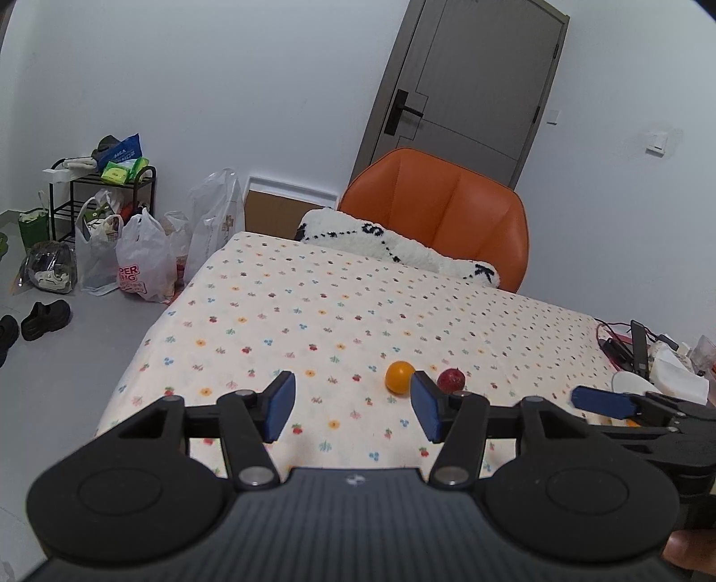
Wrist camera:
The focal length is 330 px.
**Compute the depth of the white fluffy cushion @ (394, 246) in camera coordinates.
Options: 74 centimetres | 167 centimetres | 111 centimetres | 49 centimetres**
74 centimetres

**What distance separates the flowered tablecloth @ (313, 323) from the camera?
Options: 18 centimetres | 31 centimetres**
31 centimetres

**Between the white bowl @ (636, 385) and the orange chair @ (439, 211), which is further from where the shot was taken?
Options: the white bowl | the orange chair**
the orange chair

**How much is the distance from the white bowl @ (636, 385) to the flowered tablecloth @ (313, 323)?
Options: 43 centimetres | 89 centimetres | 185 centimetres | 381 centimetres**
43 centimetres

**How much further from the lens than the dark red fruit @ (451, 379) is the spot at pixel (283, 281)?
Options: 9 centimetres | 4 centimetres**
9 centimetres

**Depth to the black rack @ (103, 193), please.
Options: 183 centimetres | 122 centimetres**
122 centimetres

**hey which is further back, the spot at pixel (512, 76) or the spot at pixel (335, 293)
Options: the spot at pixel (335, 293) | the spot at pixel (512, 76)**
the spot at pixel (512, 76)

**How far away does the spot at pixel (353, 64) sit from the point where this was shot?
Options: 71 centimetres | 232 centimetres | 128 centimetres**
128 centimetres

